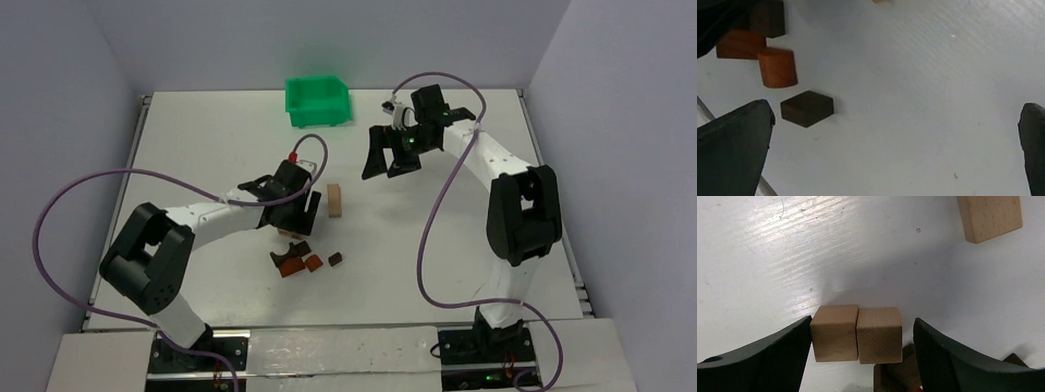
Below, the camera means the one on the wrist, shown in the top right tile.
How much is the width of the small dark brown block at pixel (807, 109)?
approx. 4.0 centimeters

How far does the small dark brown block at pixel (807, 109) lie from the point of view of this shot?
approx. 32.9 centimeters

